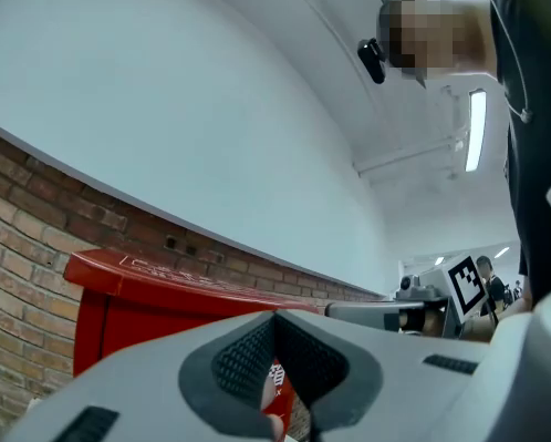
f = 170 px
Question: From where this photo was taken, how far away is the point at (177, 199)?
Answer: 17.1 inches

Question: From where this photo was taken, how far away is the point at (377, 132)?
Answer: 70.0 inches

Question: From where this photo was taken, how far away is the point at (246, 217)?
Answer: 23.8 inches

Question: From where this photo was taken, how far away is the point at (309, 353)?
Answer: 2.8 inches

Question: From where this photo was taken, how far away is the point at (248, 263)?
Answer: 28.8 inches

